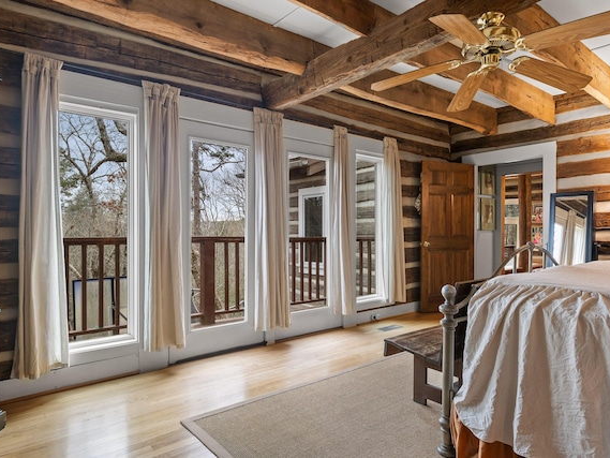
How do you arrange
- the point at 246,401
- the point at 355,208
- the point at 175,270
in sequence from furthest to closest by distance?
1. the point at 355,208
2. the point at 175,270
3. the point at 246,401

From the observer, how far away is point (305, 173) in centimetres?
683

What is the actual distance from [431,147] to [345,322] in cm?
286

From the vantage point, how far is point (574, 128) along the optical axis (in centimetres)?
473

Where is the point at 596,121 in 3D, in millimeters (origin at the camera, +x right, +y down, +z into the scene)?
(3403, -1250, 4561)

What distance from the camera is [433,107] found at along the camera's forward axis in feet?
15.2

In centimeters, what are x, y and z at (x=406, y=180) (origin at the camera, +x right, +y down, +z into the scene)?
(140, -66, 540)

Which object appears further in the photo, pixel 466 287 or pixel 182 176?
pixel 182 176

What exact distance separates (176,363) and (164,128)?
199 centimetres

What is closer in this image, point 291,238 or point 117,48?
point 117,48

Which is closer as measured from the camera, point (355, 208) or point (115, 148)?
point (115, 148)

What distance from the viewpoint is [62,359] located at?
281 centimetres

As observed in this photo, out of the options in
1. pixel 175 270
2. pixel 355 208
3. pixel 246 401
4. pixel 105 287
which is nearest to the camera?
pixel 246 401

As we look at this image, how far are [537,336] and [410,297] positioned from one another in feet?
13.2

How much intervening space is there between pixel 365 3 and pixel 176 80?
1.67 meters

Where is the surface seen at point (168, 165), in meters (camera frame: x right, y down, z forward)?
(-1.11, -0.52, 3.25)

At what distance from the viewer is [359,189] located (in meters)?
6.17

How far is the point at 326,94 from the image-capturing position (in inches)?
175

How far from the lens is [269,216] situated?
3.82 meters

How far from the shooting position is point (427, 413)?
8.15ft

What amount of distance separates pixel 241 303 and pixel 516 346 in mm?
3830

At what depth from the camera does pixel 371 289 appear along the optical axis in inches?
228

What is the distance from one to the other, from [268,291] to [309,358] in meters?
0.74
